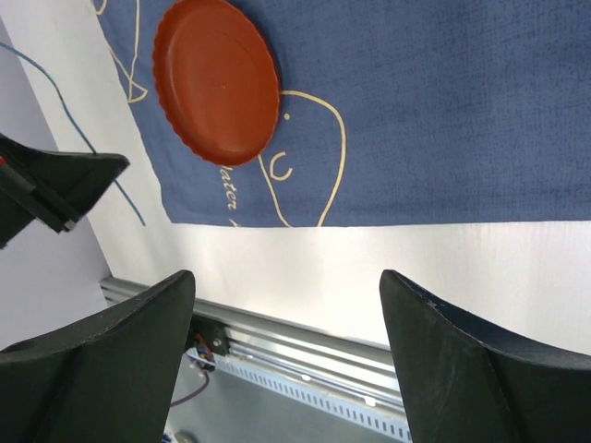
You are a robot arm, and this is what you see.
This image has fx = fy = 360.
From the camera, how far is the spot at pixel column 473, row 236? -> ~0.318 m.
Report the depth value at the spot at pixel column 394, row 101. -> ~0.304 m.
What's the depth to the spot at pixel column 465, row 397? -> ~0.077 m.
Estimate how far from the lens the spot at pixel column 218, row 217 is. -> ~0.496 m.
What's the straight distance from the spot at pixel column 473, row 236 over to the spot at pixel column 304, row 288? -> ~0.220 m.
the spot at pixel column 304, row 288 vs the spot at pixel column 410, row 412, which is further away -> The spot at pixel column 304, row 288.
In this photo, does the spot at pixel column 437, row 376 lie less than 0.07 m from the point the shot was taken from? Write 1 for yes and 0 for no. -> 0
